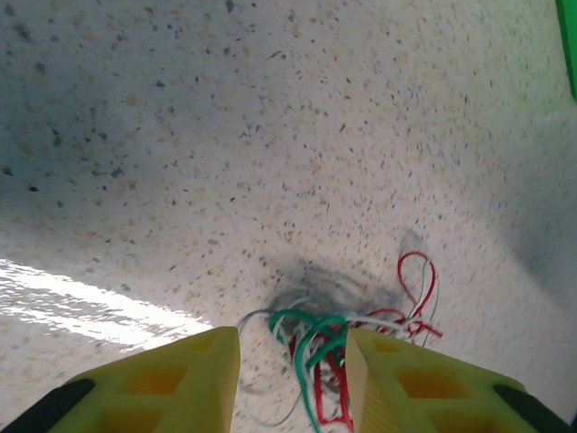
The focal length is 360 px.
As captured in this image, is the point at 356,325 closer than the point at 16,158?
No

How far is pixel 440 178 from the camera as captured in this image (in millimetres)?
222

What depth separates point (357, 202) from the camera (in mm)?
191

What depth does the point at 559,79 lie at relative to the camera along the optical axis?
266 mm

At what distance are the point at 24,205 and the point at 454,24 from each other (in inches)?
8.64

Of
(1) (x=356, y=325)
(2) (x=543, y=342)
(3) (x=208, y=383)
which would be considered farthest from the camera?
(2) (x=543, y=342)

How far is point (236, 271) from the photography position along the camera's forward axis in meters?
0.163

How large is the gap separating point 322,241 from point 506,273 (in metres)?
0.209

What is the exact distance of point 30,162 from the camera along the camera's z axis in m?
0.112

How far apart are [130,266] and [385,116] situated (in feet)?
0.463

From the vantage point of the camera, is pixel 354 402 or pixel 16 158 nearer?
pixel 354 402

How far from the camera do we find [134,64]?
12.0cm

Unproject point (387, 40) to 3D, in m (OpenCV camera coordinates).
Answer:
(0.049, -0.086, 0.173)

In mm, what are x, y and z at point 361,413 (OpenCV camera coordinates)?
(16, 42, 76)

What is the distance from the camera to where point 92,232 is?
12.7cm

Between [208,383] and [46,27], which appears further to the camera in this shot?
[46,27]

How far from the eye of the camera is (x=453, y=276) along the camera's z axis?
0.852 feet

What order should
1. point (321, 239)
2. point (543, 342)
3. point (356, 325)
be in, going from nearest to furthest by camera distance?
point (321, 239)
point (356, 325)
point (543, 342)

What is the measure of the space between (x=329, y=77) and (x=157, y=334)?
0.136 meters

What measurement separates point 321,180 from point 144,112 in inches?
3.36

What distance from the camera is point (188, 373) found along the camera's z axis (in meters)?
0.069

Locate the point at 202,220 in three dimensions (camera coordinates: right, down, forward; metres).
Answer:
(-0.036, 0.001, 0.148)

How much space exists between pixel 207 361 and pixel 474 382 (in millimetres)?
51
